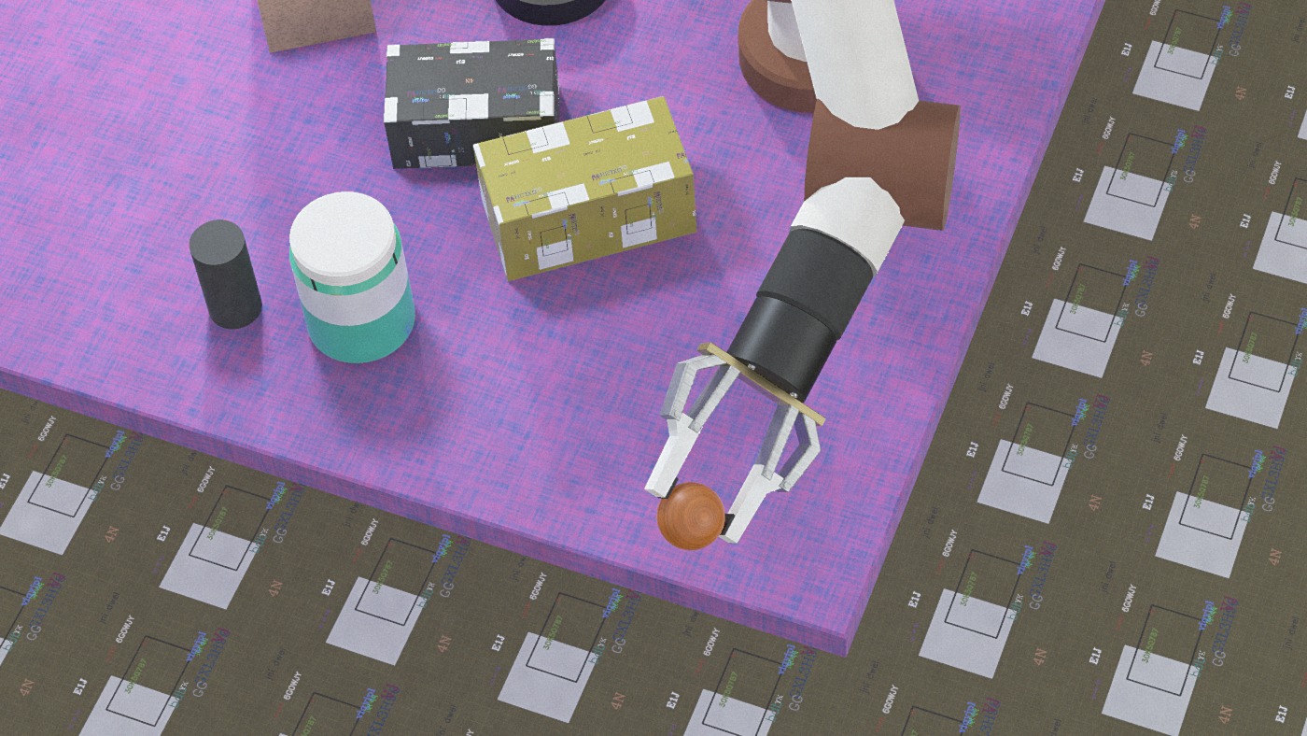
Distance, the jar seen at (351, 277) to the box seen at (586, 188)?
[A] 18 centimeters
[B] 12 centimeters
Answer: A
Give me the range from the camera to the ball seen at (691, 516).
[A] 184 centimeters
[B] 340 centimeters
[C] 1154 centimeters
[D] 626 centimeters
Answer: A
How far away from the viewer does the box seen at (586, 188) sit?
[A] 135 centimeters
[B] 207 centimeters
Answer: B
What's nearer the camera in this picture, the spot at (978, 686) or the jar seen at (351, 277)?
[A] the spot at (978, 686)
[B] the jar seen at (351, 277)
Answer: B
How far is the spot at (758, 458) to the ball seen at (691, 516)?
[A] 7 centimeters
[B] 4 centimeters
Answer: A
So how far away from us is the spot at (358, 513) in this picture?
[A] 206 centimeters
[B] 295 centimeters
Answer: B
